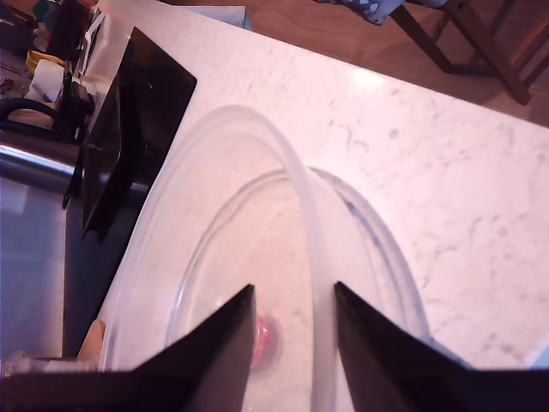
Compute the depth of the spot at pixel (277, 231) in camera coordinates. 0.254 meters or so.
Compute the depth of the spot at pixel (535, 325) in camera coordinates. 0.128 meters or so.
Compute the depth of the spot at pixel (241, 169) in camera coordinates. 0.315 meters or so.
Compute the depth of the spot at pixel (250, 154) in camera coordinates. 0.309 meters or so.
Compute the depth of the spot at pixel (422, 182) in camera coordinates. 0.178 meters or so.
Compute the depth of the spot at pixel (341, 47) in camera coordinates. 1.328 meters or so.
